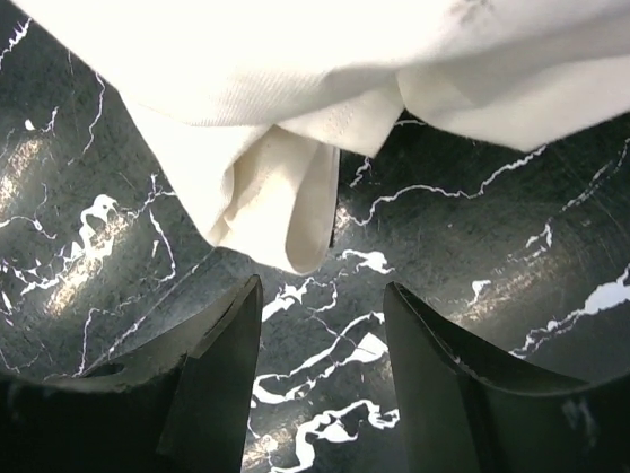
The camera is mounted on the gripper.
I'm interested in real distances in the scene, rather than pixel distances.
**How long would a straight line from pixel column 366, row 246 to pixel column 556, row 253 be? Tell me briefly.**
It comes to 79 mm.

**What's the distance to pixel column 247, row 392 from the camera position? Tell me briefly.**
Estimated at 128 mm.

**Length of the straight line joining pixel column 219, row 263 and pixel column 622, row 203? Tell me briefly.**
I'd say 179 mm.

**Quick check: how far is pixel column 247, row 392 from pixel column 553, row 150? Tell me briefly.**
The distance is about 139 mm.

